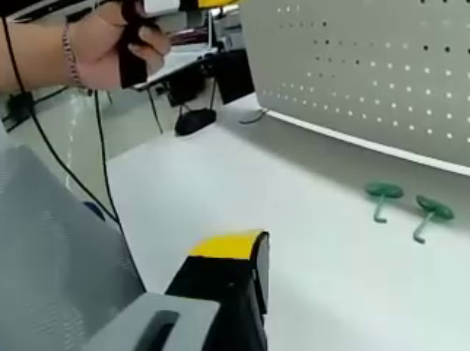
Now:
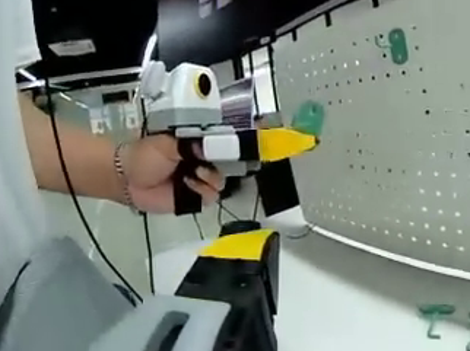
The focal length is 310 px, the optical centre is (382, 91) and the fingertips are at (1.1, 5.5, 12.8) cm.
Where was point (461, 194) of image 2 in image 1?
[414, 79]
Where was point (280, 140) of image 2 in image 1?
out of view
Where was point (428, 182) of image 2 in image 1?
[380, 64]
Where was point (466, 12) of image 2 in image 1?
out of view
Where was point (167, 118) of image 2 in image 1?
out of view
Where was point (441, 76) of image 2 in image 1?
out of view
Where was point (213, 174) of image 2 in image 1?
[156, 33]
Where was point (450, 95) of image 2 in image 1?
out of view
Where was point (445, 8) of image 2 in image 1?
out of view
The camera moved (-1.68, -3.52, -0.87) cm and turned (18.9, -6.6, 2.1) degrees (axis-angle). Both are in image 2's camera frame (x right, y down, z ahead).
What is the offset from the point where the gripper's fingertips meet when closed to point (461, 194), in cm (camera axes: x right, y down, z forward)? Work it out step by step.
In image 1: (414, 79)
Lens distortion: too large to triangulate
Depth: about 34.7 cm
Right of the camera: about 9.5 cm
Down from the camera: about 12.3 cm
Offset = (right, down, depth) - fingertips = (9.5, 12.3, 34.7) - (1.1, 5.5, 12.8) = (8.4, 6.8, 21.9) cm
Would the fingertips close on that exact spot? no
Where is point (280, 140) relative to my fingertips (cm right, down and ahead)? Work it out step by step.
In image 1: out of view, so can't triangulate
Depth: about 24.5 cm
Right of the camera: about -8.4 cm
Down from the camera: about 4.1 cm
Offset = (right, down, depth) - fingertips = (-8.4, 4.1, 24.5) - (1.1, 5.5, 12.8) = (-9.5, -1.4, 11.7) cm
Would the fingertips close on that exact spot? no
